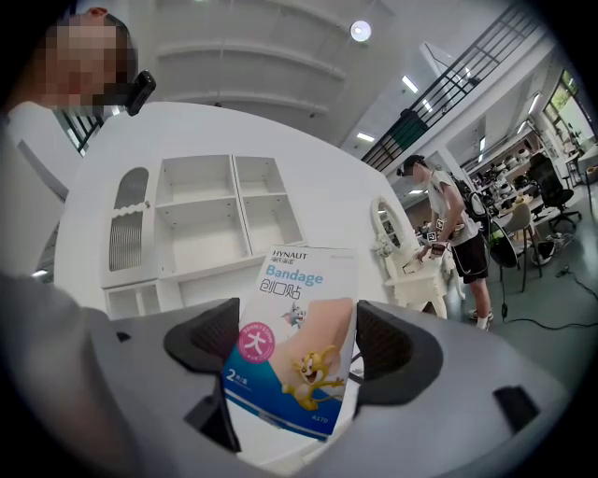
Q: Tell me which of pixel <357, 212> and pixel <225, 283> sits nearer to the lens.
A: Pixel <225, 283>.
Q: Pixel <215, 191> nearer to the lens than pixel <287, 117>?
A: Yes.
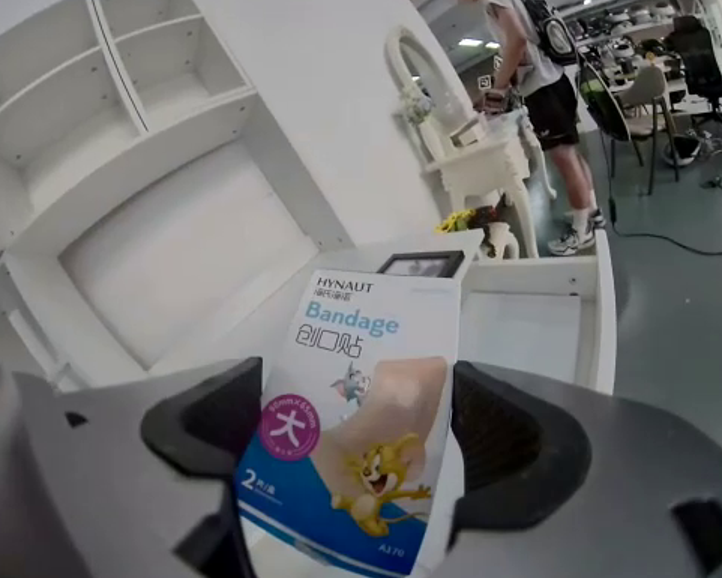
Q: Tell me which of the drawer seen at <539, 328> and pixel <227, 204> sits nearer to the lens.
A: The drawer seen at <539, 328>.
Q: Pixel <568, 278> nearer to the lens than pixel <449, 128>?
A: Yes.
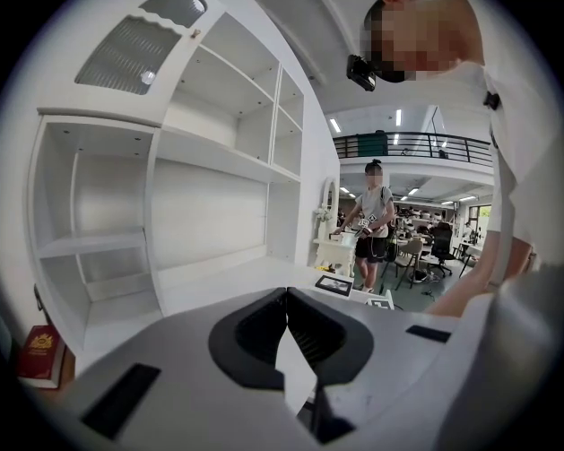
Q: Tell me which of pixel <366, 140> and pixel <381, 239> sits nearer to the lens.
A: Pixel <381, 239>.
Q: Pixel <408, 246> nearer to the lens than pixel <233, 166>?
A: No.
